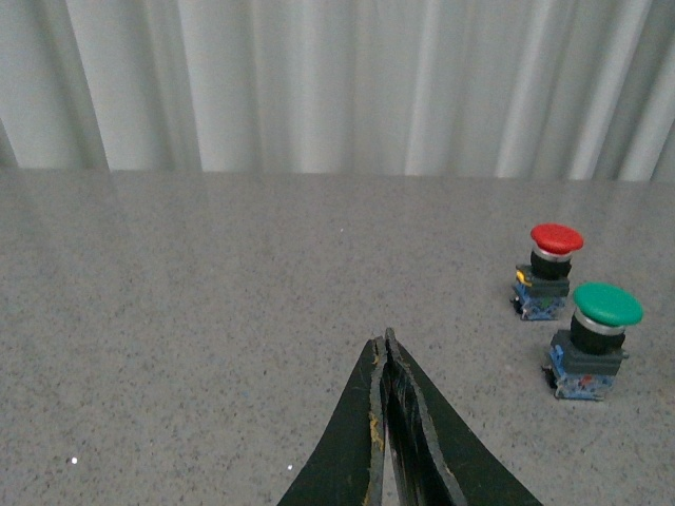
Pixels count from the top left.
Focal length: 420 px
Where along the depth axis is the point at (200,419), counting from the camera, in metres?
0.26 metres.
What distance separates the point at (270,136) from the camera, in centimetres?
64 centimetres.
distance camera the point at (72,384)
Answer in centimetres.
29 centimetres.
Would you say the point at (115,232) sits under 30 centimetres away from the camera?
No.
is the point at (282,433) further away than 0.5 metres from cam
No.
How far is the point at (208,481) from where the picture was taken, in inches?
9 inches.
